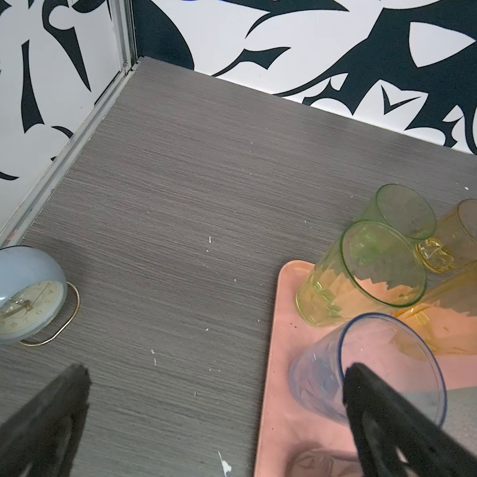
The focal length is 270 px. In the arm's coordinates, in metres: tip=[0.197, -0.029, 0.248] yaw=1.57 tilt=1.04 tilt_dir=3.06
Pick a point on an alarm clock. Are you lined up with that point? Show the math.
Alarm clock: pixel (14, 287)
Going straight down, the gripper lands at: (180, 403)
Gap right in the image ≈ -0.160 m
Gap up in the image ≈ 0.084 m
Image right, in the arm's axes = (cos(yaw), sin(yaw)) = (cos(1.57), sin(1.57)) = (0.001, 1.000)
Image up, in the arm's axes = (-sin(yaw), cos(yaw)) = (-1.000, 0.001)
Move = gap right × image right + gap up × image up = -0.160 × (0.001, 1.000) + 0.084 × (-1.000, 0.001) = (-0.084, -0.160) m
New position = tip + move = (0.197, -0.029) + (-0.084, -0.160) = (0.113, -0.189) m
Distance to move = √((-0.084)² + (-0.160)²) = 0.181 m
Lined up (within 0.02 m)? 0.181 ≥ 0.02, so no
